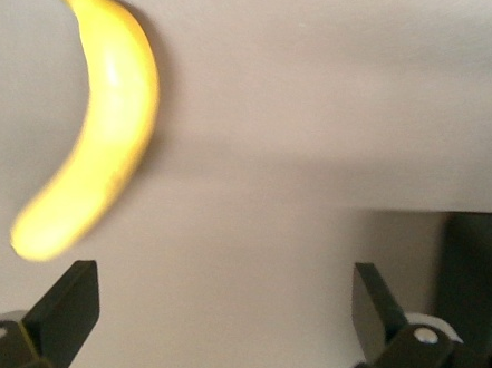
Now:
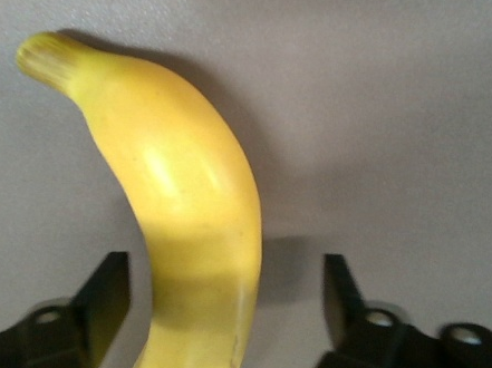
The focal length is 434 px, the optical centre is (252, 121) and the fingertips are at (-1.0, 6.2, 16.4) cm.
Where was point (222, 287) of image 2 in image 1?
[124, 134]
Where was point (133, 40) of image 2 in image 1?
out of view
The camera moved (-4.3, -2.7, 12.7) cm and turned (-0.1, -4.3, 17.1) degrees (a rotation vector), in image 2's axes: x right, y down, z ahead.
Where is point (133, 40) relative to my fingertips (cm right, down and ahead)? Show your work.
Same point in image 1: out of view, so can't triangulate
Depth by eye ~ 14.9 cm
Right of the camera = (x - centre x) * depth / focal length = (133 - 252) * 14.9 / 434 = -4.1 cm
Down from the camera = (y - centre y) * depth / focal length = (40 - 121) * 14.9 / 434 = -2.8 cm
Offset = (right, down, depth) - fingertips = (-4.1, -2.8, 14.9) - (-1.0, 6.2, 16.4) = (-3.1, -9.0, -1.5) cm
Between the fingers? no
